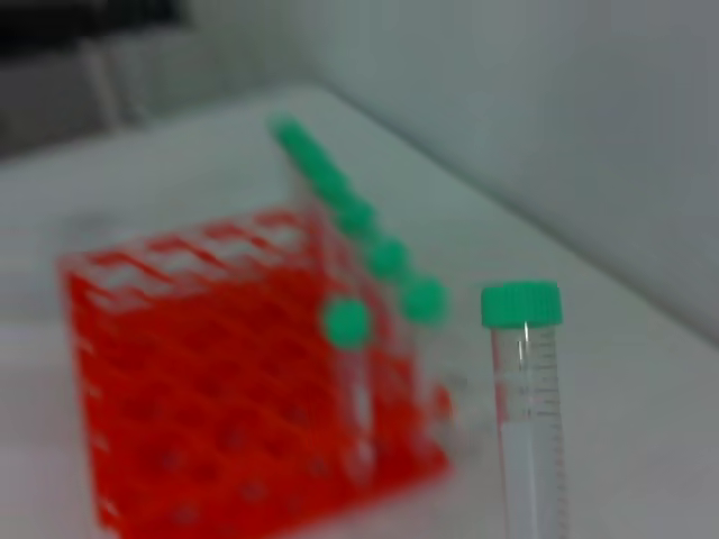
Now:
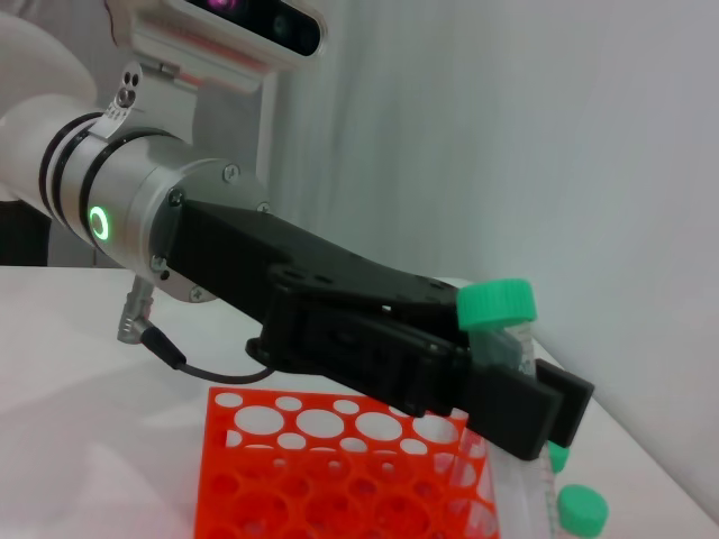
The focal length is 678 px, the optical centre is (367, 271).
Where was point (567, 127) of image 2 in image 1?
out of view
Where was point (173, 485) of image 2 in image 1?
[54, 344]
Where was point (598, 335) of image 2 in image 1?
[424, 92]
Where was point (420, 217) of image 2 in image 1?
[247, 26]
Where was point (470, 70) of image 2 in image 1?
out of view
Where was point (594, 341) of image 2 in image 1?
[423, 99]
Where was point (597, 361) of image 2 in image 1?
[430, 117]
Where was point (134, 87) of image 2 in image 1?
out of view
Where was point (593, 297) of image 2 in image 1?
[411, 56]
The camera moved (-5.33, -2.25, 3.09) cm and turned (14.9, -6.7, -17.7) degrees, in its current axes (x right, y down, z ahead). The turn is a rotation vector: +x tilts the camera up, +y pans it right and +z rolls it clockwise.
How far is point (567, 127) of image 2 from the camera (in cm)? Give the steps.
Match in image 1: out of view, so can't triangulate
Depth ≈ 63.6 cm
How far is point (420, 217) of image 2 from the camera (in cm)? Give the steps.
Match in image 1: (247, 26)
Lens distortion: small
With the camera's turn undone = (247, 26) rotated by (-14.9, 6.7, 17.7) degrees = (380, 200)
Parallax in x = 380 - 420 = -40 px
Pixels from centre = 380 - 367 = 13 px
Depth = (focal length · move right - pixels from centre · move ahead) / parallax = (678 · (-5.33) - 13 · 3.09) / (-40) = (-3613.74 - 40.17) / (-40) = -3653.91 / (-40) = 91.3 cm
